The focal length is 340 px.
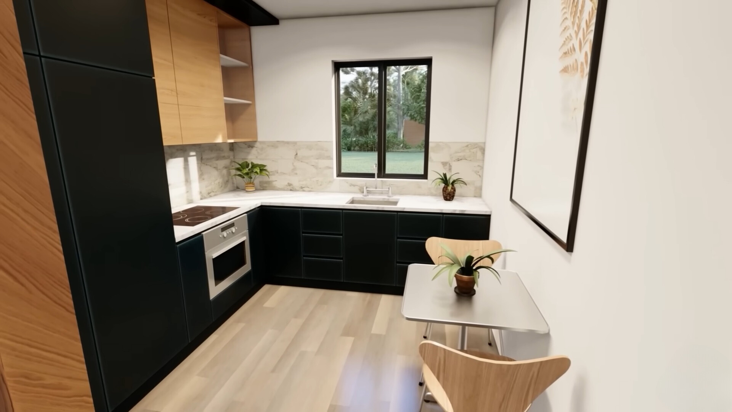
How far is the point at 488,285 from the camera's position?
1.82 meters

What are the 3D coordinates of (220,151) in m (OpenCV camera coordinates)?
(-1.54, -0.58, 3.63)

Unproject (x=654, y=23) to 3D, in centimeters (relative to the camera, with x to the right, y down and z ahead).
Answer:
(71, -45, 84)

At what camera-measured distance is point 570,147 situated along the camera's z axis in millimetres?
1288

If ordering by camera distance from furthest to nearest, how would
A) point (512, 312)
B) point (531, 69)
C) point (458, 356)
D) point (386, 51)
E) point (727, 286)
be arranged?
1. point (386, 51)
2. point (531, 69)
3. point (512, 312)
4. point (458, 356)
5. point (727, 286)

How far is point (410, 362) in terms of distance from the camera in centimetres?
235

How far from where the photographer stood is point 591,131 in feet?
3.80

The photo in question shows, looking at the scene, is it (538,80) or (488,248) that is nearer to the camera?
(538,80)

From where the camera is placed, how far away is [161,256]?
2.08m

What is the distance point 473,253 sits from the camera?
243cm

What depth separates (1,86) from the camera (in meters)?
0.39

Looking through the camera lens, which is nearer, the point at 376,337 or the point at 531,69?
the point at 531,69

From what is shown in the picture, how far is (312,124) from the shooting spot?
12.0 ft

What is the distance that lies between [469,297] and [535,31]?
1.42m

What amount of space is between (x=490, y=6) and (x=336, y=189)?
229 cm

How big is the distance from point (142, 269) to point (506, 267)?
2267 millimetres

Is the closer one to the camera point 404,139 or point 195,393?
point 195,393

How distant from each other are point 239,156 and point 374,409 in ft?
9.75

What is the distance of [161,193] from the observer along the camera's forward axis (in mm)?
2076

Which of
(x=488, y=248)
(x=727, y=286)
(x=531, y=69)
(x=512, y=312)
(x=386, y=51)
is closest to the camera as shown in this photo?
(x=727, y=286)

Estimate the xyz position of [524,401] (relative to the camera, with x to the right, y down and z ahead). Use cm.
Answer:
(54, 66, 116)

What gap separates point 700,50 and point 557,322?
1045mm

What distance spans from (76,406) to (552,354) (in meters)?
1.55
